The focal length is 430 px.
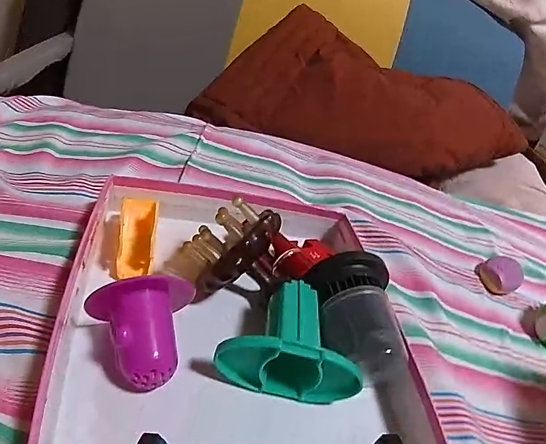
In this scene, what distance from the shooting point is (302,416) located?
7.92 inches

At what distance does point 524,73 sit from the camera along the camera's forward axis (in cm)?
109.8

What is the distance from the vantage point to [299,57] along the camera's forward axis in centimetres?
59.9

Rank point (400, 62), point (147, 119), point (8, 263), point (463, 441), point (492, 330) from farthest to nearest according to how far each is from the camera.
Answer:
1. point (400, 62)
2. point (147, 119)
3. point (492, 330)
4. point (8, 263)
5. point (463, 441)

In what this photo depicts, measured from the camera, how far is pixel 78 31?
87.7 cm

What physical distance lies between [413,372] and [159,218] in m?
0.204

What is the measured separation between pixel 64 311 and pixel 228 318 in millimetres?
97

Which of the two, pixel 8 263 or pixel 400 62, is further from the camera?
pixel 400 62

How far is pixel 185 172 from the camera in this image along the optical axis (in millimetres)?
377

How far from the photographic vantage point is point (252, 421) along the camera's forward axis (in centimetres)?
19.1

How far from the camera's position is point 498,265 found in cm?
39.0

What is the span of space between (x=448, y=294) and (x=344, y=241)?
0.108 meters

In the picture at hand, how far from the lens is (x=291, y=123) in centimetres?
58.8

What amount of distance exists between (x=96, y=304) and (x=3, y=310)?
0.245ft

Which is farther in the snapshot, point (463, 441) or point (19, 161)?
point (19, 161)

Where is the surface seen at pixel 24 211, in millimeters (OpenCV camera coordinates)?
(-183, -17, 285)

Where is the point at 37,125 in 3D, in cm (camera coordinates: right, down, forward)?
(-25.0, -11.8, 41.2)
